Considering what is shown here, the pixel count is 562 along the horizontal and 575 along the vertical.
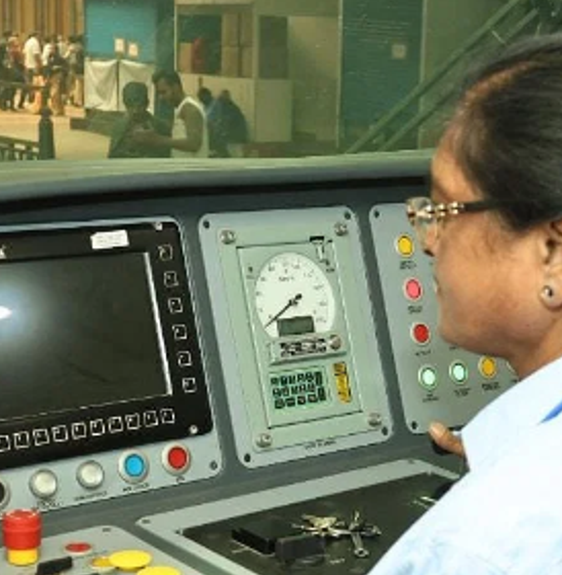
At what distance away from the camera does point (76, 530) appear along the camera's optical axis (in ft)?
5.44

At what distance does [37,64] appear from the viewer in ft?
14.4

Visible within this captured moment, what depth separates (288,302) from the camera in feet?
6.45

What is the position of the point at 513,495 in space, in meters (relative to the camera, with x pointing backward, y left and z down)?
(-0.86, -0.16, 0.14)

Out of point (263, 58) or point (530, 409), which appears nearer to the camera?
point (530, 409)

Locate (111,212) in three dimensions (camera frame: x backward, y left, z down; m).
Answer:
(-1.82, 0.24, -0.11)

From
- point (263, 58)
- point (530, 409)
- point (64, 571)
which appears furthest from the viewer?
point (263, 58)

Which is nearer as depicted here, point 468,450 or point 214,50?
point 468,450

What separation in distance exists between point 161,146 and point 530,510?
3.66 metres

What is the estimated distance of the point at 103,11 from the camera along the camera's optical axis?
4523mm

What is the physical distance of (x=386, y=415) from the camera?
206 centimetres

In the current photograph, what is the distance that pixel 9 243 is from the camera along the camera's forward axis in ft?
5.62

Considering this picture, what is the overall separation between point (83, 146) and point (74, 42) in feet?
1.23

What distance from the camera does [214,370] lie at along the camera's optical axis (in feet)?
6.17

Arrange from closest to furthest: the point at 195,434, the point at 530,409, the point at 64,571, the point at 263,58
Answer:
1. the point at 530,409
2. the point at 64,571
3. the point at 195,434
4. the point at 263,58

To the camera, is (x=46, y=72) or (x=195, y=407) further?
(x=46, y=72)

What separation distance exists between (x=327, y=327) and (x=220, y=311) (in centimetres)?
20

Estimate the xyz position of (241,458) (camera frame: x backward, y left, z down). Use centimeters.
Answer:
(-187, 6, 26)

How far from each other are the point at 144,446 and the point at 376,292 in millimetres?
516

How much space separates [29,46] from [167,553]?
316 centimetres

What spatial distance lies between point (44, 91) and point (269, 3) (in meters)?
0.84

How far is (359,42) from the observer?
3956mm

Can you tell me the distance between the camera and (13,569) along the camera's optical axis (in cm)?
151
